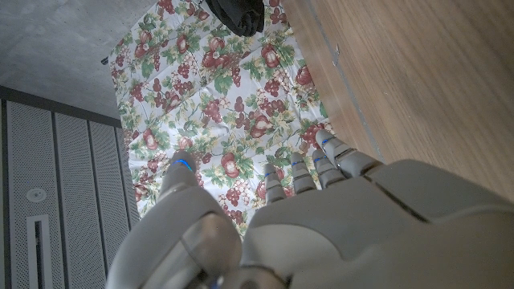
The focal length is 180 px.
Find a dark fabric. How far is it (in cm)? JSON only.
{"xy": [239, 13], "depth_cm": 32.6}
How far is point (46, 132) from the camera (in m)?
1.109
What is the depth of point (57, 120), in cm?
117.4
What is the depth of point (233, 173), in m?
0.654
